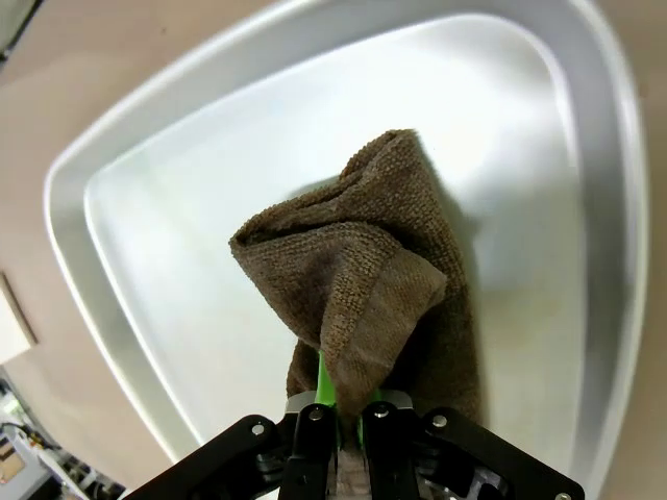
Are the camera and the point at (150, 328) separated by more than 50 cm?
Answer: no
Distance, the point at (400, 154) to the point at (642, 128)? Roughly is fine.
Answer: ~9 cm
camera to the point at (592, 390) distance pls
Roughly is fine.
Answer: Looks like 13 cm.
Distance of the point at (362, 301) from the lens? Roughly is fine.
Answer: Somewhere near 11 cm.
